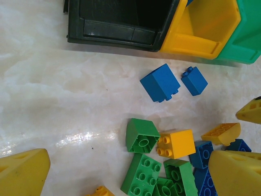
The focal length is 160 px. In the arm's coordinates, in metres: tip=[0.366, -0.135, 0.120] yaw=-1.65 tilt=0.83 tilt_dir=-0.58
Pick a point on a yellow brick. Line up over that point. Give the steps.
Yellow brick: at (176, 144)
Where the gripper would land: (86, 149)
Error right in the picture ~ 0.105 m
Error up in the picture ~ 0.006 m
Picture right, in the arm's axes = (cos(yaw), sin(yaw)) = (cos(-1.65), sin(-1.65)) = (-0.079, -0.997)
Picture up, in the arm's axes = (-sin(yaw), cos(yaw)) = (0.997, -0.079)
Move = error right * picture right + error up * picture up = 0.105 * (-0.079, -0.997) + 0.006 * (0.997, -0.079) = (-0.002, -0.105) m
New position = tip + move = (0.366, -0.135) + (-0.002, -0.105) = (0.364, -0.240) m
Distance to move = sqrt((-0.002)**2 + (-0.105)**2) = 0.105 m
Lined up to begin with (within 0.02 m)? 0.105 >= 0.02, so no
